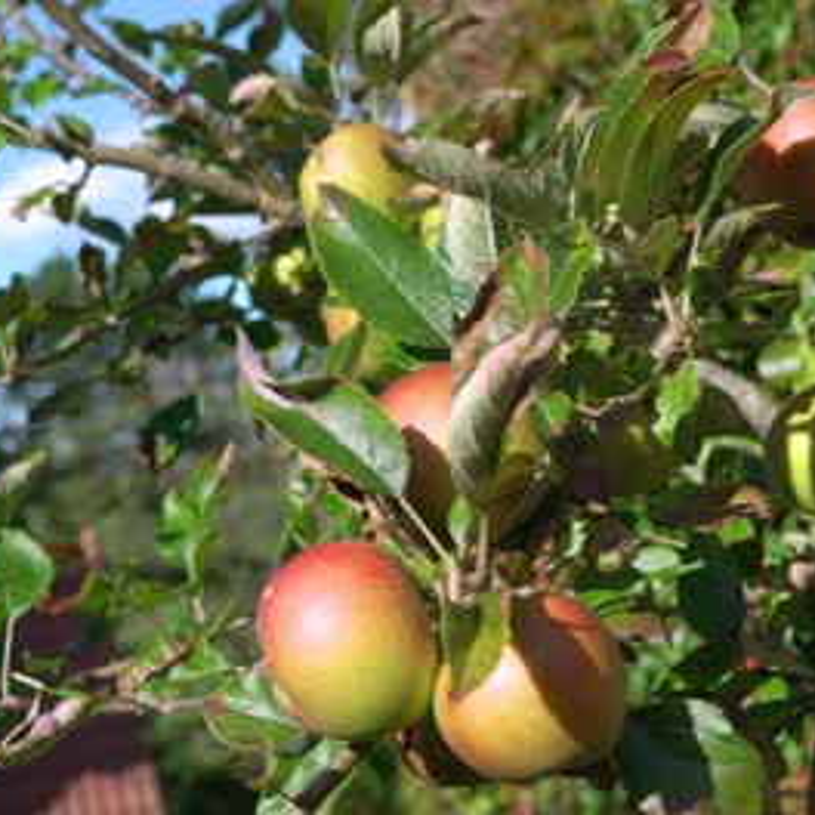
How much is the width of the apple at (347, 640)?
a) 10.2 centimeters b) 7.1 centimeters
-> b)
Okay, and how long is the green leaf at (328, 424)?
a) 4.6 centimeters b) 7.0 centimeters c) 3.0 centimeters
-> b)
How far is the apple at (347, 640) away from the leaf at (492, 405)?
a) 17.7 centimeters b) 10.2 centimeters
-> b)
